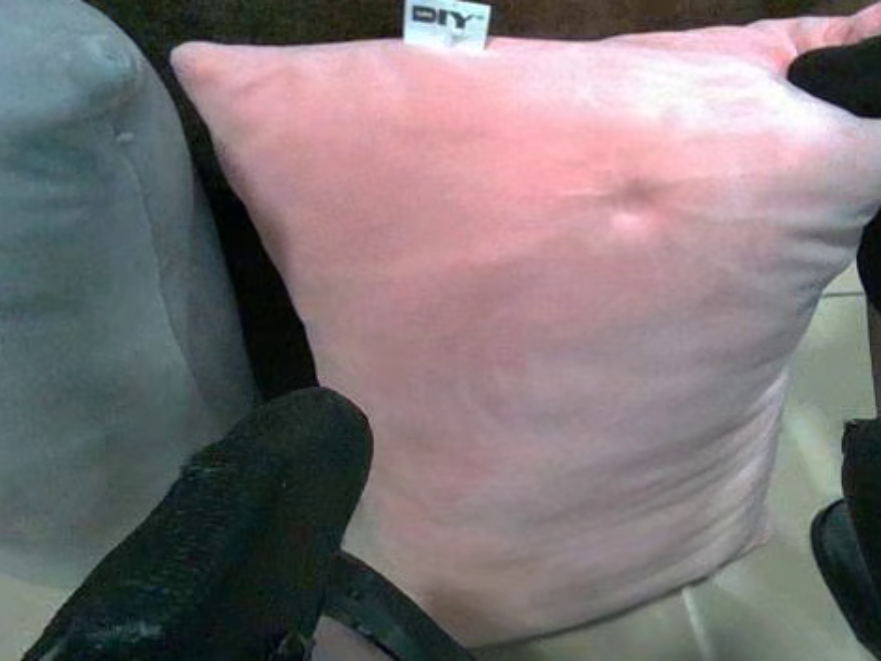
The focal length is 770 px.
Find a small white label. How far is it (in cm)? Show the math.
Pixel: (444, 19)
Opposite edges: (403, 17), (487, 29)
Size in the image = √((487 − 403)² + (29 − 17)²) = 85 px
Actual size ≈ 3.1 cm
Depth = focal length × actual size / size in the image = 770 × 3.1 / 85 = 28.1 cm
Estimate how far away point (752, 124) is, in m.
0.279
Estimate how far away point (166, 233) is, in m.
0.247
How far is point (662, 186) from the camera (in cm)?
28.1
